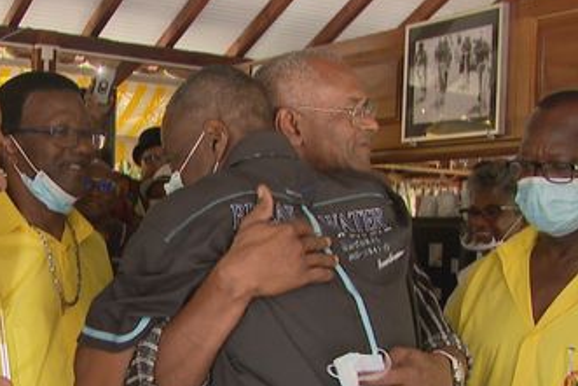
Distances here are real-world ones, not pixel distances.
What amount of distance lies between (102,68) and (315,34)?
2.17 metres

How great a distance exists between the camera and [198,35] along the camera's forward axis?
29.4ft

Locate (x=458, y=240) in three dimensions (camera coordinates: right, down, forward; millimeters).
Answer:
(755, 210, 4219)

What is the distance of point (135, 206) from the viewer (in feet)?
14.4

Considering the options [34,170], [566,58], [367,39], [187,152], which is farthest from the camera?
[367,39]

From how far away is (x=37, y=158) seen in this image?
2170mm

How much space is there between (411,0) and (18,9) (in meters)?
3.59

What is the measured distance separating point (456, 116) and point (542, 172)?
7.35 feet

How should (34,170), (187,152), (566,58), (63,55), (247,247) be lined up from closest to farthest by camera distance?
(247,247) < (187,152) < (34,170) < (566,58) < (63,55)

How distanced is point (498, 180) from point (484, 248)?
0.35 meters

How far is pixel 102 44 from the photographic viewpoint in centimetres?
844

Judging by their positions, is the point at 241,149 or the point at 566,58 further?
the point at 566,58

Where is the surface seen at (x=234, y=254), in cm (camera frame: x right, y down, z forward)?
(-8, 9, 142)

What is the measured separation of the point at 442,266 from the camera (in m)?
4.25

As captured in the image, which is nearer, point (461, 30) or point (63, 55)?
point (461, 30)

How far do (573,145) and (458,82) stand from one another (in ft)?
7.33

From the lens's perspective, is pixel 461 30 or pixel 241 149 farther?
pixel 461 30

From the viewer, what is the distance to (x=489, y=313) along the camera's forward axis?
200 centimetres

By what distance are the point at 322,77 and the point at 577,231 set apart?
65 cm

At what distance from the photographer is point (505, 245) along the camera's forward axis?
2094 millimetres

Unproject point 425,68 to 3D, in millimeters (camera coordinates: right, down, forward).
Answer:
(635, -577, 4435)

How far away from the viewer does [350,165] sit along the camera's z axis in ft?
5.95

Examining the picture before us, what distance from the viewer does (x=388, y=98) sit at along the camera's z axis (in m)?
4.69
